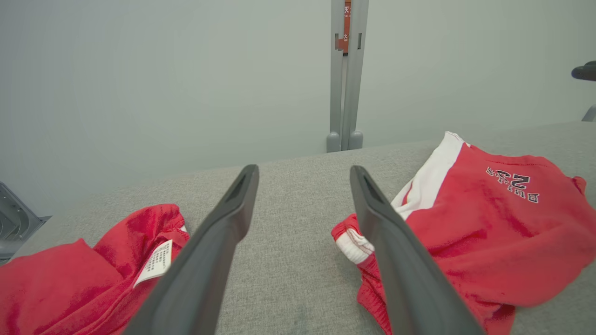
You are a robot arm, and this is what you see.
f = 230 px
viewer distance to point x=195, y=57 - 51.7 cm
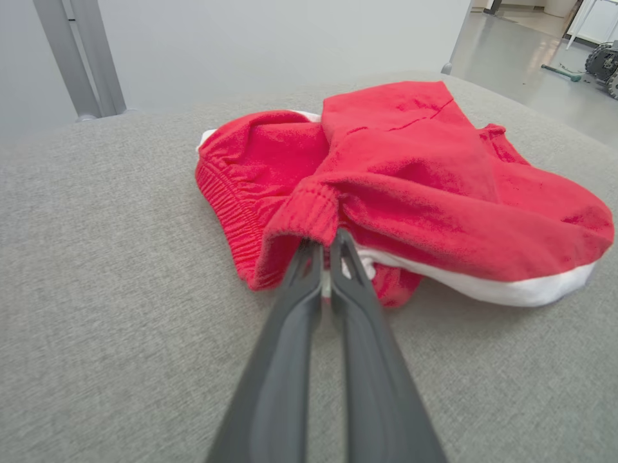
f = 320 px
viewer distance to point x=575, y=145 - 36.5 cm
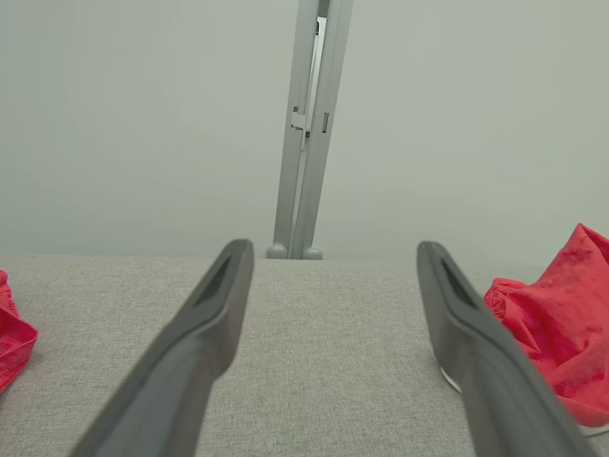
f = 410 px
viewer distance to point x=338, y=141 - 73.8 cm
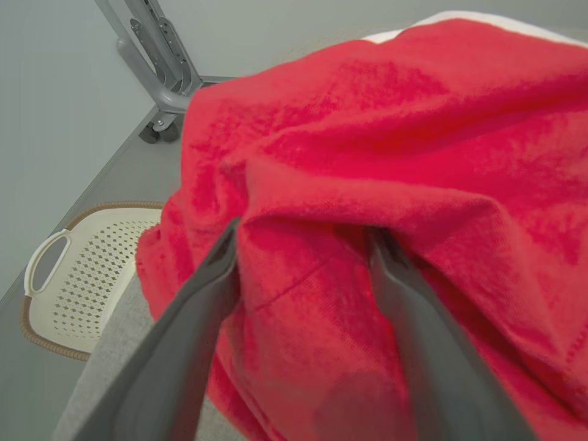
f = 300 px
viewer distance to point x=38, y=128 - 55.1 cm
